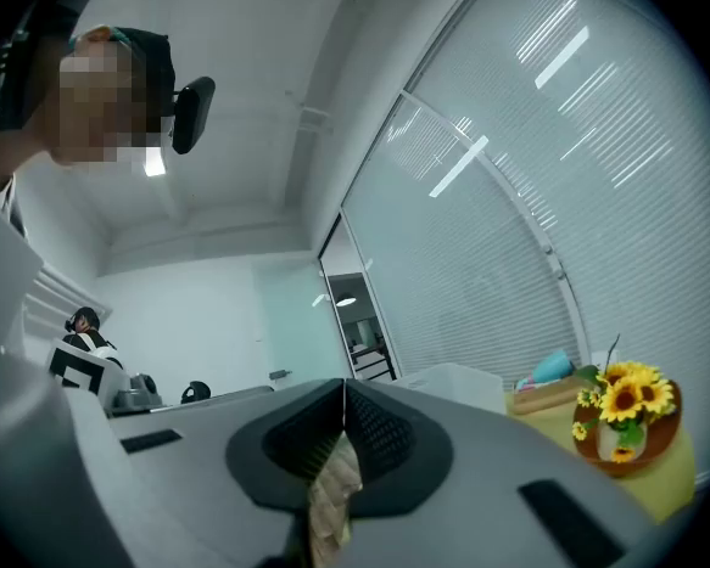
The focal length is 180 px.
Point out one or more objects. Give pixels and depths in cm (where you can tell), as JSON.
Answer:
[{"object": "sunflowers", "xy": [625, 406]}, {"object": "basket", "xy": [458, 381], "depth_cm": 47.7}]

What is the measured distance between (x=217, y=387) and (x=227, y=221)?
1926mm

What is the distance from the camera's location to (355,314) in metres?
4.588

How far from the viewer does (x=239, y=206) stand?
2.144m

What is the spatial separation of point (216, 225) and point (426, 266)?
7.928 feet

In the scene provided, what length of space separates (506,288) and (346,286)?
3.063 m

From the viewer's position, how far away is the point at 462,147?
651 millimetres

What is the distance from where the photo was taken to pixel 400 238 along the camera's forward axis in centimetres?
106.2

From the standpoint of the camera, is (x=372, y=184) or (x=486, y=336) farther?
(x=372, y=184)

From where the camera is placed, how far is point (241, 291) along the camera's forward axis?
1.741 meters

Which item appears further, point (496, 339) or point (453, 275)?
point (453, 275)

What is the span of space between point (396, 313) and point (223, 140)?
2348 mm

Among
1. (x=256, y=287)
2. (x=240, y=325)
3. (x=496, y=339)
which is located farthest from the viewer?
(x=256, y=287)

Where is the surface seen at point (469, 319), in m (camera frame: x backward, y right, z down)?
(-0.763, 0.524, 0.158)

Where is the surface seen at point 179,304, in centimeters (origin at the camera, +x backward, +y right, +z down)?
(-144.4, -180.7, 20.5)

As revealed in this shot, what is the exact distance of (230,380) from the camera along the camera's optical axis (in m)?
1.398

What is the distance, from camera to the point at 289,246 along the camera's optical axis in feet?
7.165

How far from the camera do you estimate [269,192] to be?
2131mm
